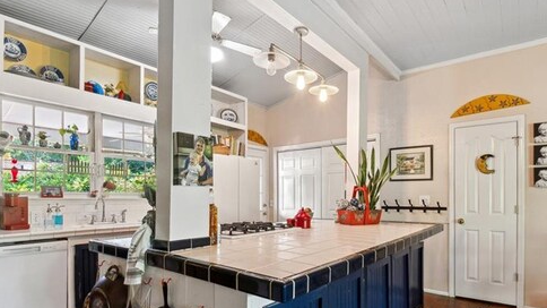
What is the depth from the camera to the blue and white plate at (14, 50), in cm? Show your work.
Edges: (14, 37), (14, 61)
Actual size across the line of sight ≈ 21.2 cm
Size in the image = 61 − 37 = 24 px
Focal length ≈ 320 px
Depth = focal length × actual size / size in the image = 320 × 21.2 / 24 = 282.7 cm
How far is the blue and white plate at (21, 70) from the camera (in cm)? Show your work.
Edges: (5, 69), (37, 76)
Actual size across the line of sight ≈ 28.3 cm
Size in the image = √((37 − 5)² + (76 − 69)²) = 33 px
Depth = focal length × actual size / size in the image = 320 × 28.3 / 33 = 274.4 cm
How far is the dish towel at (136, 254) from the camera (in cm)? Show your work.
Edges: (145, 223), (130, 286)
Actual size across the line of sight ≈ 29.1 cm
Size in the image = √((145 − 130)² + (286 − 223)²) = 65 px
Depth = focal length × actual size / size in the image = 320 × 29.1 / 65 = 143.3 cm
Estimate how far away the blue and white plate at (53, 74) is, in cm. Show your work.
Edges: (38, 70), (64, 78)
Actual size across the line of sight ≈ 25.4 cm
Size in the image = √((64 − 38)² + (78 − 70)²) = 27 px
Depth = focal length × actual size / size in the image = 320 × 25.4 / 27 = 301.0 cm
